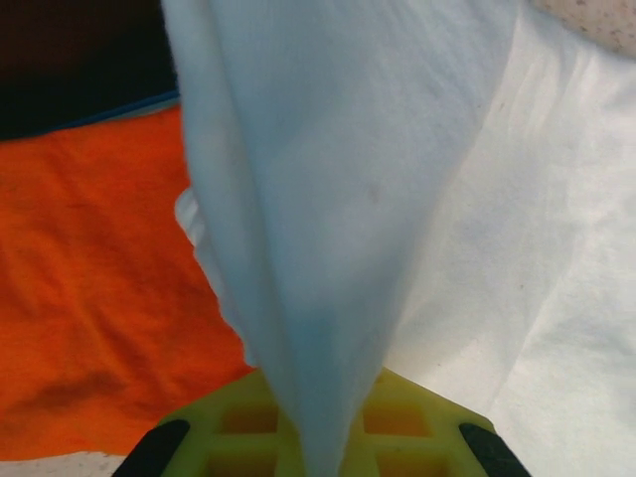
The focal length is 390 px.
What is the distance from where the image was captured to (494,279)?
0.183 m

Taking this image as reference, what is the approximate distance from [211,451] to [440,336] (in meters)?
0.140

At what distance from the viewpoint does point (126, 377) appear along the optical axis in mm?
244

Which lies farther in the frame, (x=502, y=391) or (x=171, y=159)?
(x=171, y=159)

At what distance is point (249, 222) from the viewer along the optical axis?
16.0cm

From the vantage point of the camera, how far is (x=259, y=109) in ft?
0.567

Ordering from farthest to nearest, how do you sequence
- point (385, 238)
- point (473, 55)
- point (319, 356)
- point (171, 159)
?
point (171, 159) > point (473, 55) > point (385, 238) > point (319, 356)

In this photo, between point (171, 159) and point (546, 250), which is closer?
point (546, 250)

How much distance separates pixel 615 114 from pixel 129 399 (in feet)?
1.041

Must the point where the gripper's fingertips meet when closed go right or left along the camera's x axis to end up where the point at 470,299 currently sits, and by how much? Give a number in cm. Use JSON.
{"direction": "right", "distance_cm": 7.0}

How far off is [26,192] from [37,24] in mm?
119

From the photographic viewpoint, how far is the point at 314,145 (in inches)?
6.74

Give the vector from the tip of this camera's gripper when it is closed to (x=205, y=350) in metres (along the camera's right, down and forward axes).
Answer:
(-0.070, 0.034, 0.142)

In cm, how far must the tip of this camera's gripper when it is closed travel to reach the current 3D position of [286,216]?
8.0

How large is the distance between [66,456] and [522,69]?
0.375 metres

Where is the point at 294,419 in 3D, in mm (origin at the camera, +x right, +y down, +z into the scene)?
(-4, 30, 64)

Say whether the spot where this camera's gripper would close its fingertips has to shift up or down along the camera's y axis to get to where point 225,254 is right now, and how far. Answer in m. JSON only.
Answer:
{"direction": "up", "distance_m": 0.027}

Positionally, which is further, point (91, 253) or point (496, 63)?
point (91, 253)

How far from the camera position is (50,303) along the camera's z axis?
265 mm

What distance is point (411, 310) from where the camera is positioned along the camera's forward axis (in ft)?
0.565

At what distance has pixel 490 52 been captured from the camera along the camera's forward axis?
0.189m

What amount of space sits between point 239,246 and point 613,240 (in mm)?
178

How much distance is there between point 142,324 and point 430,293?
182 millimetres

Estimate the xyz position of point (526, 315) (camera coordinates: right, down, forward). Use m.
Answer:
(0.101, 0.038, 0.186)

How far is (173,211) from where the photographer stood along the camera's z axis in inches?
9.98

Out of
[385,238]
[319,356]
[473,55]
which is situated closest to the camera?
[319,356]

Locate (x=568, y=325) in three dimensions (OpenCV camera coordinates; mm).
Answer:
(124, 43, 189)
